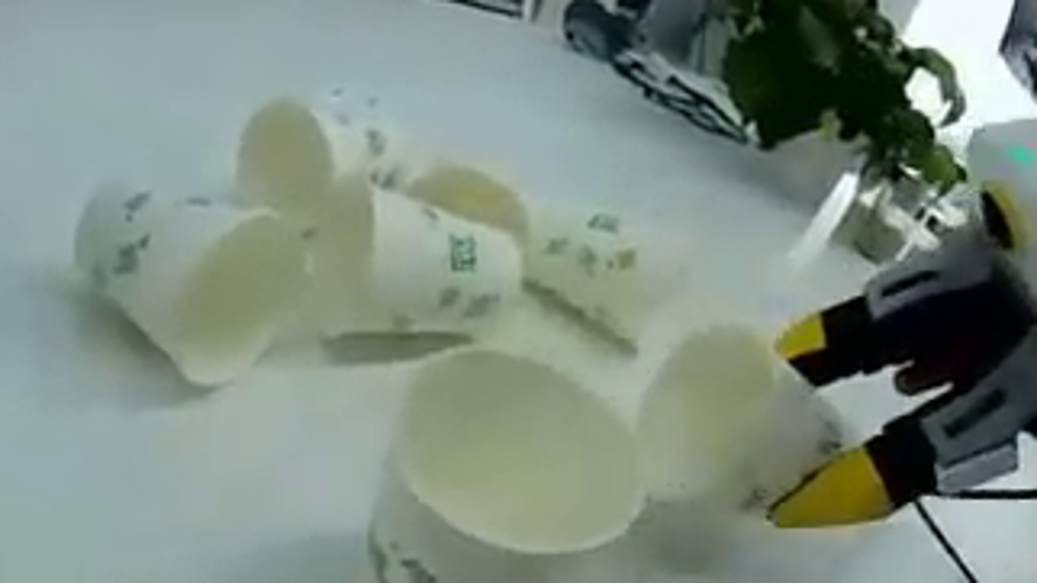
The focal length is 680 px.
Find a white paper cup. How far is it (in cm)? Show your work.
Position in the image: (400, 265)
Edges: (418, 204), (418, 330)
Size in the image = 330 - 204 = 126 px
True size: about 5.5 cm
Depth = focal length * true size / size in the image = 680 * 5.5 / 126 = 29.7 cm
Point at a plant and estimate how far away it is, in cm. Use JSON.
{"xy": [816, 66], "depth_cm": 68.0}
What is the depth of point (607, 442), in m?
0.192
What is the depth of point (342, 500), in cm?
24.6
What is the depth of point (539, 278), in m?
0.394
